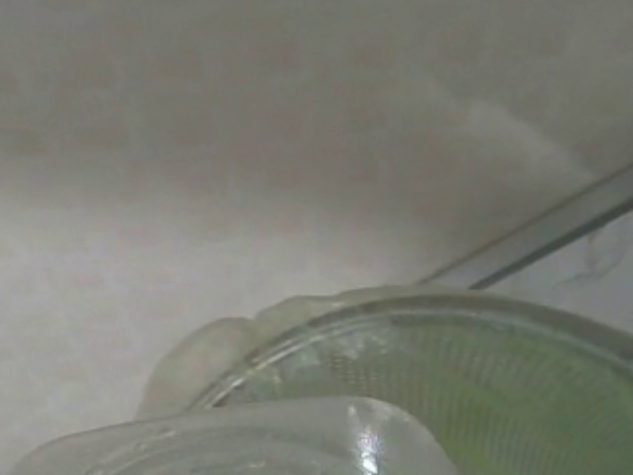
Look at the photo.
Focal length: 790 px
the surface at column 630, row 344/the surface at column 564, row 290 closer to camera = the surface at column 630, row 344
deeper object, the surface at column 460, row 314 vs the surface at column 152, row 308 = the surface at column 152, row 308
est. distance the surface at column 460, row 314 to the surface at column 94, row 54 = 10.1 inches
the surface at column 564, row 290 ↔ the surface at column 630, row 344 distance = 13.7 inches
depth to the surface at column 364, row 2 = 15.2 inches
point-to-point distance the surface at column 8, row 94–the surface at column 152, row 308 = 8.9 inches
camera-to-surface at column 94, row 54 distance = 15.0 inches
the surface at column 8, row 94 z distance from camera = 15.4 inches
